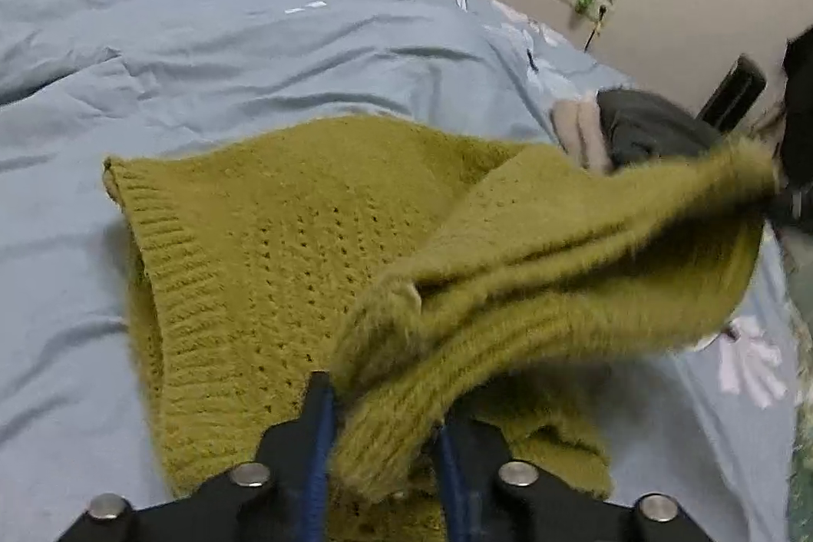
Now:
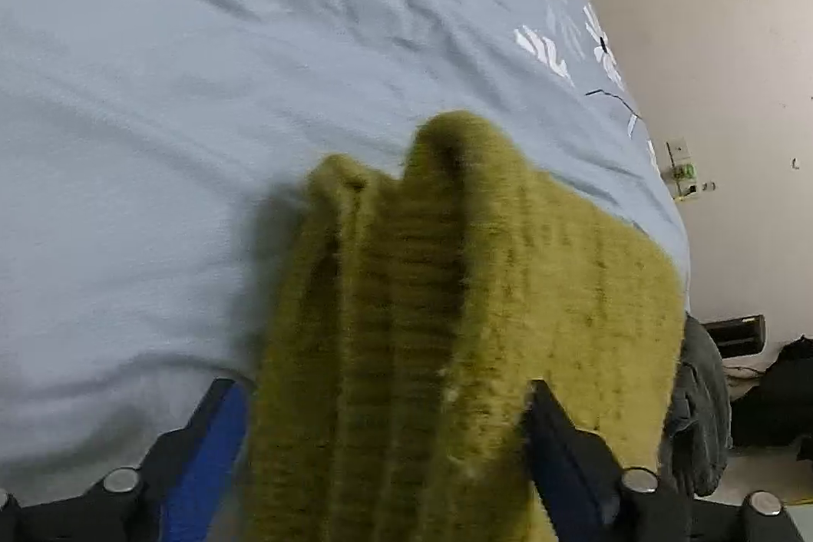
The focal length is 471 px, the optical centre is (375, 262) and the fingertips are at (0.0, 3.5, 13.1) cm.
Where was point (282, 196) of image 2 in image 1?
[112, 224]
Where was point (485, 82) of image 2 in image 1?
[212, 69]
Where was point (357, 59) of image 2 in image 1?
[123, 126]
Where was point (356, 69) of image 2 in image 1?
[125, 132]
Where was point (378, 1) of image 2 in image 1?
[111, 89]
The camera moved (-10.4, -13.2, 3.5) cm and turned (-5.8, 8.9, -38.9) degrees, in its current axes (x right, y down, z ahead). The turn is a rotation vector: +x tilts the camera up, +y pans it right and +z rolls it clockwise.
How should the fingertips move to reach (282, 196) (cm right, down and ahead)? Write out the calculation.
In image 1: (112, 224)
Lens distortion: too large to triangulate
Estimated depth: about 18.2 cm
Right of the camera = (x - centre x) * depth / focal length = (282 - 375) * 18.2 / 471 = -3.6 cm
Down from the camera = (y - centre y) * depth / focal length = (196 - 262) * 18.2 / 471 = -2.6 cm
From the fingertips = (right, down, depth) - fingertips = (-3.6, -2.6, 18.2) - (0.0, 3.5, 13.1) = (-3.6, -6.1, 5.1) cm
Between the fingers? no
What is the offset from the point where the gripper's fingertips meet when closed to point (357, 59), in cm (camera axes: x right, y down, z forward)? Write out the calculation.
In image 1: (123, 126)
Lens distortion: too large to triangulate
Estimated depth: about 22.0 cm
Right of the camera: about -0.9 cm
Down from the camera: about -10.2 cm
From the fingertips = (right, down, depth) - fingertips = (-0.9, -10.2, 22.0) - (0.0, 3.5, 13.1) = (-0.9, -13.7, 8.9) cm
Between the fingers? no
